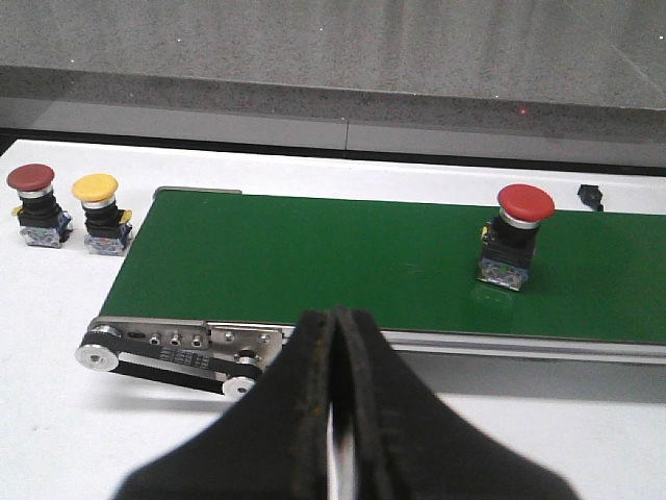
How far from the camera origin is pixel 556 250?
1.410 ft

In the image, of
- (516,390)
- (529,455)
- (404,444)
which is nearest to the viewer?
(404,444)

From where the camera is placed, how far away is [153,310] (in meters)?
0.36

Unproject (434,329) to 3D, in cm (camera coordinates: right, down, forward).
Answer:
(7.1, 7.2, 35.9)

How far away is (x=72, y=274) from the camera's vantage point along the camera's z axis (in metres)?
0.48

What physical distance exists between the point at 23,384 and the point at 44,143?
1.203 feet

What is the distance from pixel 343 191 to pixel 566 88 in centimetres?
29.4

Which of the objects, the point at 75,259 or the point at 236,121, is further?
the point at 236,121

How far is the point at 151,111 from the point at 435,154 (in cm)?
35.7

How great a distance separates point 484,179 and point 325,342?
570 mm

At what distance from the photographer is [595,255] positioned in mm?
426

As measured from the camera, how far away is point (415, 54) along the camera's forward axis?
68.1 cm

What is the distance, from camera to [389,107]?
60.4 centimetres

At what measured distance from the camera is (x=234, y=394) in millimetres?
359

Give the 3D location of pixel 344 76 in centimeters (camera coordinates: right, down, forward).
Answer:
(1.3, -18.1, 61.7)

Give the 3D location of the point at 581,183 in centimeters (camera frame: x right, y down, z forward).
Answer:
(30.4, -5.3, 63.2)

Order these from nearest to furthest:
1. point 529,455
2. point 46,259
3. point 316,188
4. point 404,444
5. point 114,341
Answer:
point 404,444 < point 114,341 < point 529,455 < point 46,259 < point 316,188

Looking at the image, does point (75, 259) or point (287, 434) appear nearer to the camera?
point (287, 434)

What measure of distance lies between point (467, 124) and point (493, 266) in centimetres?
27.7

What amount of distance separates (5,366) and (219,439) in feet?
1.36

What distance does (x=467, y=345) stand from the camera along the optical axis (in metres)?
0.36

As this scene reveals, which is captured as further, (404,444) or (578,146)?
(578,146)

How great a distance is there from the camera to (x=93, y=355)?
338 millimetres
